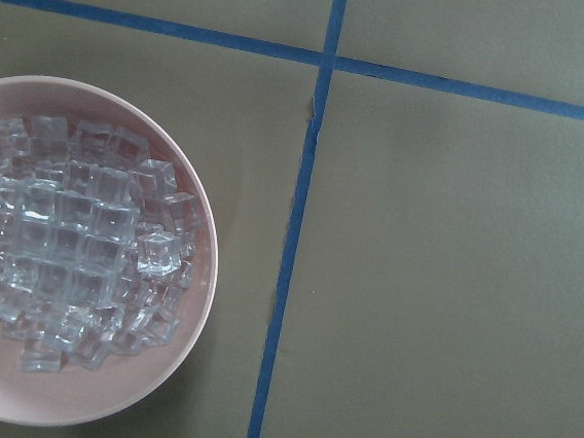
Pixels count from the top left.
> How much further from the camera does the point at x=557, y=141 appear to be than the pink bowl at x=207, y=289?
8.9 cm
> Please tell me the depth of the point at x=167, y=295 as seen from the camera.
32.8 cm
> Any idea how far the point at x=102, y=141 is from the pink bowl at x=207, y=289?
12.7 cm
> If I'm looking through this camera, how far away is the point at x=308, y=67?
36.1 cm
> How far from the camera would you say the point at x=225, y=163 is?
36.4 cm
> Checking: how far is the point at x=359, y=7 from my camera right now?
36.0 cm
